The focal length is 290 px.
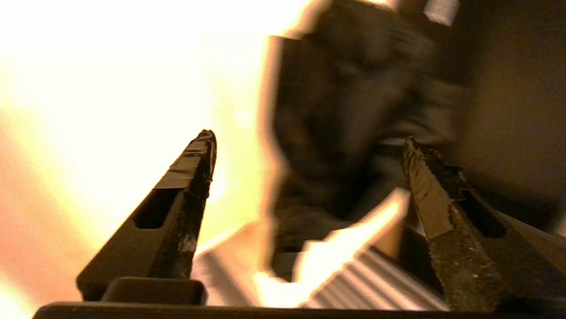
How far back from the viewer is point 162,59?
26.3 cm

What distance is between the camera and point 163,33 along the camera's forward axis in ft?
0.83

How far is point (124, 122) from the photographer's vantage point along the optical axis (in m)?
0.27

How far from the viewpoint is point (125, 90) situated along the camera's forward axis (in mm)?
256

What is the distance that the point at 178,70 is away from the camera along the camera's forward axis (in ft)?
0.90

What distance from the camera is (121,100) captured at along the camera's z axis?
0.26 m

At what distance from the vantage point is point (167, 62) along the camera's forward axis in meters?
0.27

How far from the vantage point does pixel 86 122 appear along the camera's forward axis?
24.7cm
